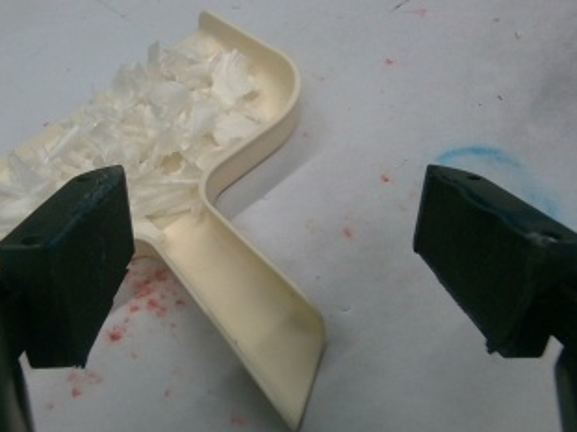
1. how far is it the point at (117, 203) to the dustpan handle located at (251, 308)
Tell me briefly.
Around 2.6 inches, point to point.
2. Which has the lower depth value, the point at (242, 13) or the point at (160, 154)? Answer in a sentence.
The closer one is the point at (160, 154).
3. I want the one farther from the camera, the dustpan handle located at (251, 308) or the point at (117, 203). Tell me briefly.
The dustpan handle located at (251, 308), I'd say.
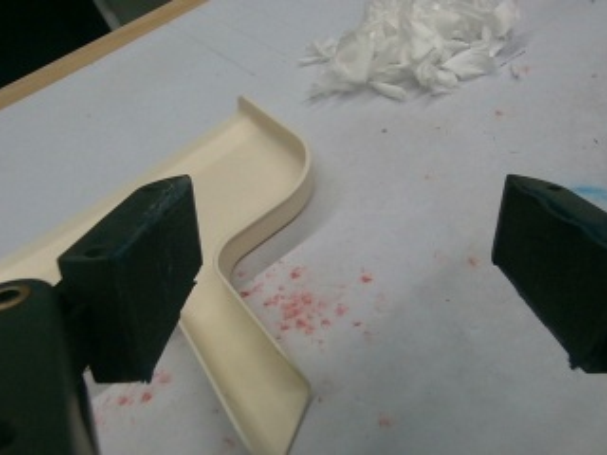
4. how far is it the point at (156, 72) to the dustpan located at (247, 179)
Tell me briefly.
Around 6.3 inches, point to point.
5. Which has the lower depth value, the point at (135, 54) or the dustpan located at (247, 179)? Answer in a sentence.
The closer one is the dustpan located at (247, 179).
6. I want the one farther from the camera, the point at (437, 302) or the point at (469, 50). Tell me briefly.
The point at (469, 50), I'd say.
